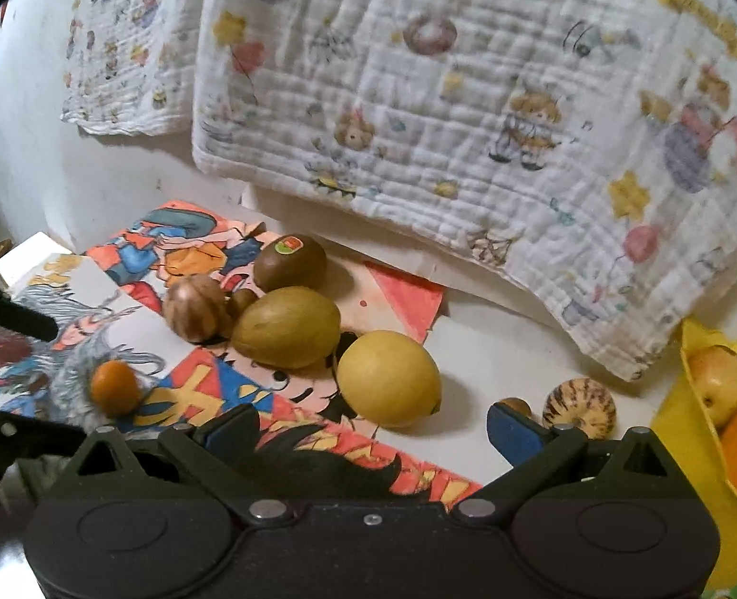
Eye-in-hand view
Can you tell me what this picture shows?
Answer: A black gripper reaches toward an assortment of fruit and other roundish items laid out on a surface with colourful cartoon-style artwork, with white printed cloth hanging behind them and a yellow container holding more fruit at the right.
How much is the distance from pixel (232, 129) to the striped round fruit @ (194, 306)? Roughly is fine. Say it as you would aloud.
Answer: fourteen centimetres
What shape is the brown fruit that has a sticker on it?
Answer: It is oval, a bit like an egg.
Of the striped round fruit @ (194, 306) and the sticker @ (289, 246), is the latter farther from the camera? True or false?
Answer: true
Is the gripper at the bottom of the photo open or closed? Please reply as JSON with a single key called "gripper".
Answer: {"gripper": "open"}
